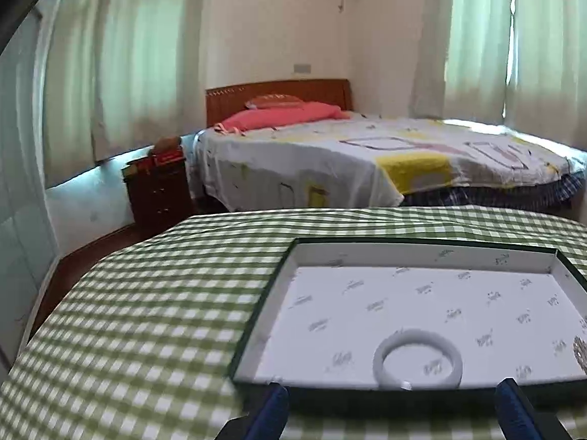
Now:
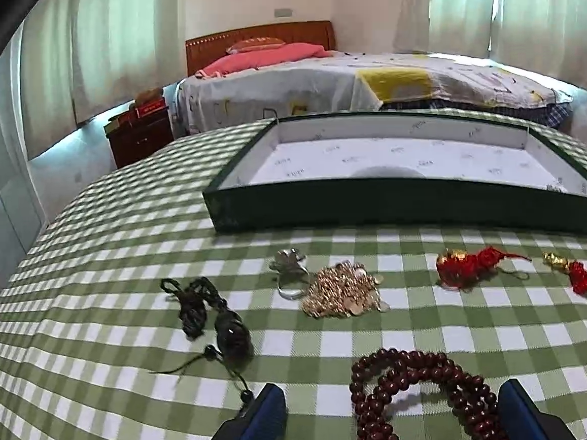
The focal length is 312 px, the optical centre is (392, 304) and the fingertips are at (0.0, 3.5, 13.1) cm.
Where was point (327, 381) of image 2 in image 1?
out of view
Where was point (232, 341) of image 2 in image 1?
out of view
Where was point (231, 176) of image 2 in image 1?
[253, 336]
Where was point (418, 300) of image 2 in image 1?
out of view
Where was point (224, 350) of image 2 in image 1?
out of view
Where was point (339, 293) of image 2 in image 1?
out of view
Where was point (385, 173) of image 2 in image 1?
[414, 347]
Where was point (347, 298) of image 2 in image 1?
out of view
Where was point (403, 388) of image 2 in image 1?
out of view
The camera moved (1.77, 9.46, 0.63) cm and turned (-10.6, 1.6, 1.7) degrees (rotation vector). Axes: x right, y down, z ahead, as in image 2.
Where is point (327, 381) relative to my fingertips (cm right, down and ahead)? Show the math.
Same point in image 1: out of view, so can't triangulate
Depth by eye ≈ 12.9 cm
Right of the camera ≈ -2.8 cm
Down from the camera ≈ 3.3 cm
From the fingertips = (right, down, depth) - fingertips = (-2.8, 3.3, 12.9) - (0.0, 3.5, 13.1) = (-2.8, -0.2, -0.2) cm
Is that point where the fingertips would close? maybe
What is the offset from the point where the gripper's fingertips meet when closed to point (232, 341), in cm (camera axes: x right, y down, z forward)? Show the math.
Same point in image 1: out of view, so can't triangulate
Depth by eye ≈ 12.7 cm
Right of the camera ≈ -7.2 cm
Down from the camera ≈ 1.7 cm
From the fingertips = (right, down, depth) - fingertips = (-7.2, 1.7, 12.7) - (0.0, 3.5, 13.1) = (-7.2, -1.8, -0.4) cm
Is that point where the fingertips would close? no
